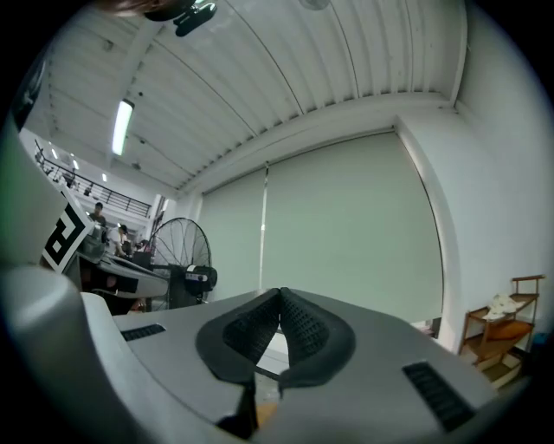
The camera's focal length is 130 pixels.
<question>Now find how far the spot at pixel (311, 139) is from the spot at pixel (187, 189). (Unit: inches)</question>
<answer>Approximately 116.0 in</answer>
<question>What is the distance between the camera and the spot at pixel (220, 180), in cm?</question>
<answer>Approximately 239.3 cm</answer>
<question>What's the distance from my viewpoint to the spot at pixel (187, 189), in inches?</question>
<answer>Approximately 109.1 in</answer>
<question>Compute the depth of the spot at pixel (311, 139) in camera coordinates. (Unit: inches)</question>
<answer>Approximately 61.3 in</answer>
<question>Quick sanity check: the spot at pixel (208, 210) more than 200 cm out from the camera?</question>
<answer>Yes</answer>
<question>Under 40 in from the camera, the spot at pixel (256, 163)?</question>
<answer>No</answer>
